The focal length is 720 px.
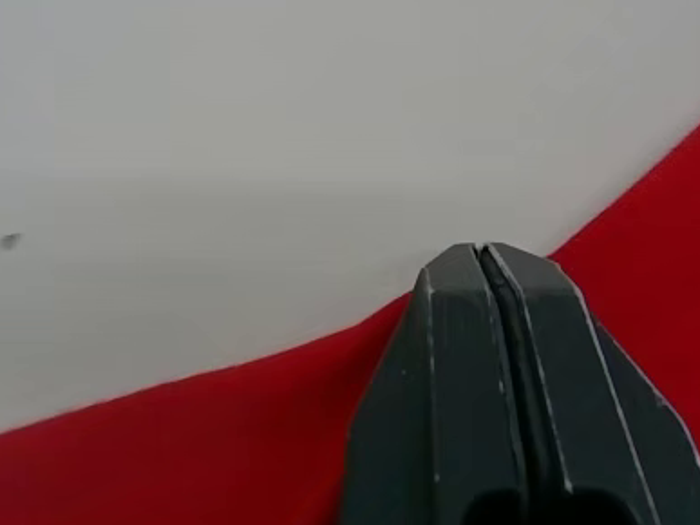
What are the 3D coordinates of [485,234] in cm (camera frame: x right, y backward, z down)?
(2.0, -10.6, -0.4)

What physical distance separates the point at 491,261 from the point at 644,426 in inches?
1.02

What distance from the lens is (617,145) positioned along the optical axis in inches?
4.37

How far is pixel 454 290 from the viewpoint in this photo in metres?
0.074

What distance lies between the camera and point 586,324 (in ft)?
0.227

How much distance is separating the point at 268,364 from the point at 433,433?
4.0cm

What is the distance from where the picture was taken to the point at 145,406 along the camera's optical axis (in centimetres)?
9.2

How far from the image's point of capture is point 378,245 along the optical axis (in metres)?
0.104

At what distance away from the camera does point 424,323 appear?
71 millimetres

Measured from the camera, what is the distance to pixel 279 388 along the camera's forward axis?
0.090 m

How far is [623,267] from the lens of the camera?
0.323 feet

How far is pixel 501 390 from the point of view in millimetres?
63

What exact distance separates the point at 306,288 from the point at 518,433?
47 mm

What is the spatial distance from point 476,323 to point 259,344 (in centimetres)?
3.8

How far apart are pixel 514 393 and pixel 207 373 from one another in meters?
0.047

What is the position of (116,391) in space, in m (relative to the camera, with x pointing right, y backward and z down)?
(-0.030, -0.097, 0.017)

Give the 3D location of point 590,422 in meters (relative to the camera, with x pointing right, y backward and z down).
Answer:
(0.021, -0.060, 0.014)
